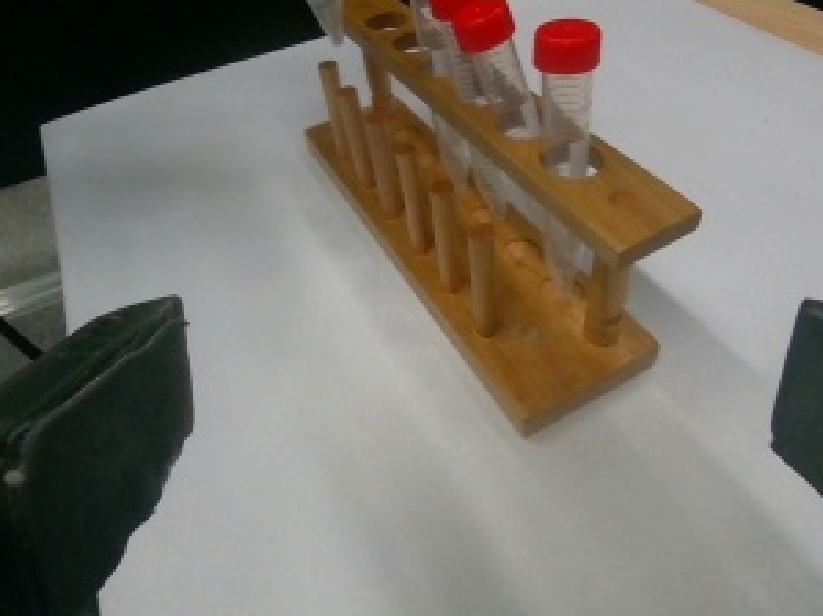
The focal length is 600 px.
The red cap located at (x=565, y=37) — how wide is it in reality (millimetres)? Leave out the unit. 19
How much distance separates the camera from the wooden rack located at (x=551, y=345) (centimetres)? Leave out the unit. 24.8
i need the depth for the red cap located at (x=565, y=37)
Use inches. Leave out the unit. 7.2
